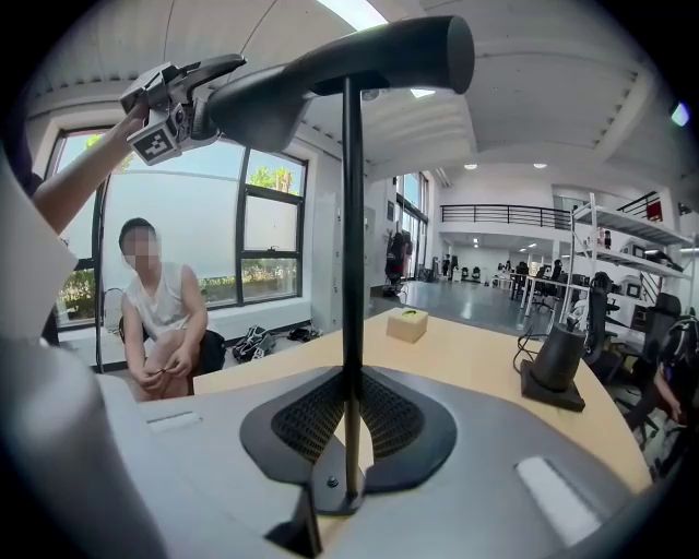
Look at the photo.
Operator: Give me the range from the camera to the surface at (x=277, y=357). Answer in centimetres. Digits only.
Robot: 44.5
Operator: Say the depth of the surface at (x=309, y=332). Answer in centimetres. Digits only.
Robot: 211.7
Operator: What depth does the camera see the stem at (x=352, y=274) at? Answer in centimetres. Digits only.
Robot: 8.8
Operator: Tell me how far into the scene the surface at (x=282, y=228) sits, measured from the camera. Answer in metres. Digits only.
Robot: 2.220
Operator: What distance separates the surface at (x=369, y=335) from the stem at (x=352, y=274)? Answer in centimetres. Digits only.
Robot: 58.3
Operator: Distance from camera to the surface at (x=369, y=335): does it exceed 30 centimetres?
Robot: Yes
